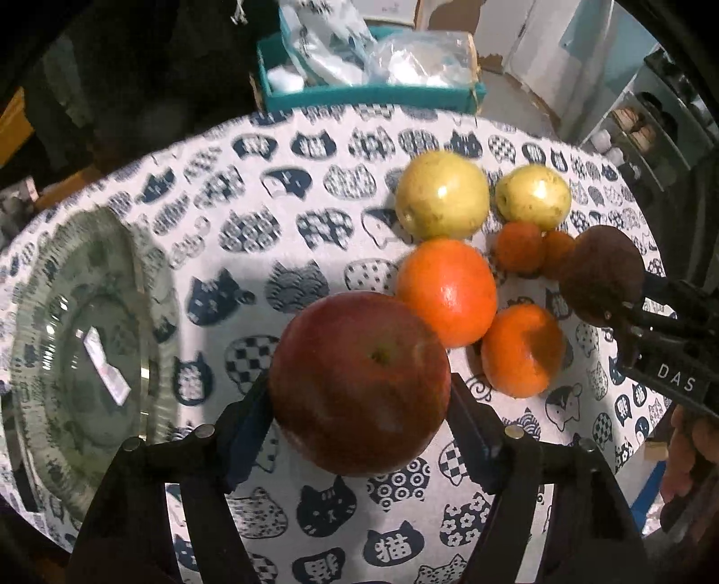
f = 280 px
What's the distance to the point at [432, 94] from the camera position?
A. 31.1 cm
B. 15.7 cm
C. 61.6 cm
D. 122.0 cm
A.
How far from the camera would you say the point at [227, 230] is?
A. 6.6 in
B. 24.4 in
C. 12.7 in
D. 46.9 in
A.
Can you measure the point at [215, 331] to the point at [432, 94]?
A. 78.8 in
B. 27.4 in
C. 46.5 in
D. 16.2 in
D.
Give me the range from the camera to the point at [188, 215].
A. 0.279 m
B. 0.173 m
B.
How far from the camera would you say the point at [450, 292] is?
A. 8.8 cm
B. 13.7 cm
B.
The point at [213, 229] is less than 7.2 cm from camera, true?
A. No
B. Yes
A.
